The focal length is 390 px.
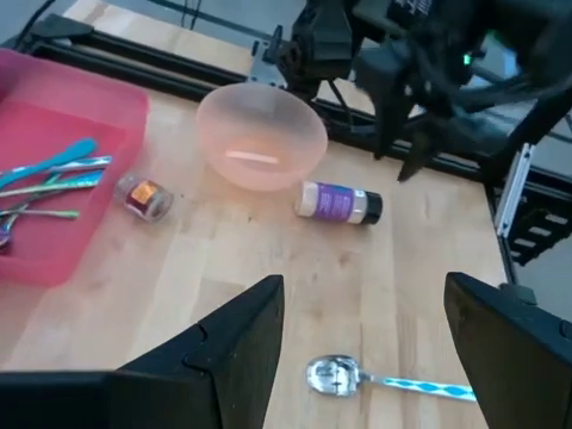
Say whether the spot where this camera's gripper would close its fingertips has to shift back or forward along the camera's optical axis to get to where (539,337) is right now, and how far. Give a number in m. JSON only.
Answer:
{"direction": "back", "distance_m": 0.045}

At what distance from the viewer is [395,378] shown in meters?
0.417

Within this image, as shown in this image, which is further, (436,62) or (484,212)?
(484,212)

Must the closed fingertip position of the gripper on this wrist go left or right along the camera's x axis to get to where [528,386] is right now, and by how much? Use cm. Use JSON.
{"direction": "right", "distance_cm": 2.2}

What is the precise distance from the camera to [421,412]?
401 millimetres

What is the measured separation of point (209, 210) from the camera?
0.496 meters

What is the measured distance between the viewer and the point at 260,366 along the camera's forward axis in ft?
0.272

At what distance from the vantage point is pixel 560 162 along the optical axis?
2.300 meters

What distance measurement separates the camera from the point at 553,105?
0.516 meters

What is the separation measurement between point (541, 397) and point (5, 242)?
47.0 cm

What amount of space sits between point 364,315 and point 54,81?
1.567ft

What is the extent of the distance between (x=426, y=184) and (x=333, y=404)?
0.384 metres

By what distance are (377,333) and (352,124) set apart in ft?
1.119

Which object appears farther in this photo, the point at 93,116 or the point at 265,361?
the point at 93,116

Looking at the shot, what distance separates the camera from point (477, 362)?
0.084 meters

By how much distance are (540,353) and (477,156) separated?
0.681 m

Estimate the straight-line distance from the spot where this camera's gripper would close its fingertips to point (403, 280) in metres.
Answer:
0.418

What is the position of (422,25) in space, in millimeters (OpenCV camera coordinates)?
(121, -167, 331)

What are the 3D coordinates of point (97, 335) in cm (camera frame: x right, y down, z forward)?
(-17.8, 11.5, 38.4)

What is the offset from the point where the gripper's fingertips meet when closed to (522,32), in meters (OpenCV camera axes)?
(0.153, -0.154, 0.159)

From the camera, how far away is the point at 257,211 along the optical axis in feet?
1.677

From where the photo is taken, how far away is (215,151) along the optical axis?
51.3cm

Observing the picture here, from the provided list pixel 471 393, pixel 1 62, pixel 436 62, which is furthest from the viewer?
pixel 1 62

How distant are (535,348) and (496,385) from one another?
0.061 ft

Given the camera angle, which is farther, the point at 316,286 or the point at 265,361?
the point at 316,286

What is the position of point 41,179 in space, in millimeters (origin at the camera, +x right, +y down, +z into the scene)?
(-273, -39, 463)

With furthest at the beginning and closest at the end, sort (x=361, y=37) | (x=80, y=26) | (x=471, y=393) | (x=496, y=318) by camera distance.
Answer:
(x=361, y=37), (x=80, y=26), (x=471, y=393), (x=496, y=318)
